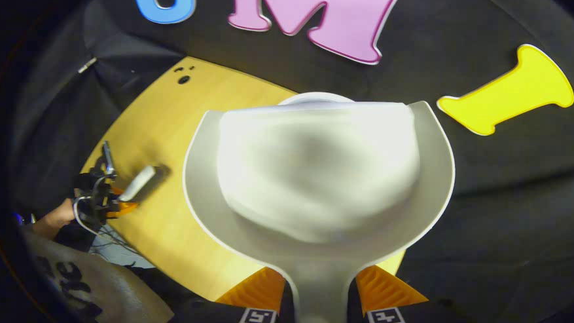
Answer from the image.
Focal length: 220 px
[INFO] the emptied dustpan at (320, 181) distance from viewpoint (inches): 7
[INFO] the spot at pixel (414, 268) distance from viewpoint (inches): 25
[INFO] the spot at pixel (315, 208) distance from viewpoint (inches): 6
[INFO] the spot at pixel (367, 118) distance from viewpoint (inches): 7
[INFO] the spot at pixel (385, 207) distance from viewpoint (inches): 6
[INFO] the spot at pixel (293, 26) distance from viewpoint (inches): 14
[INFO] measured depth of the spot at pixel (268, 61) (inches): 22
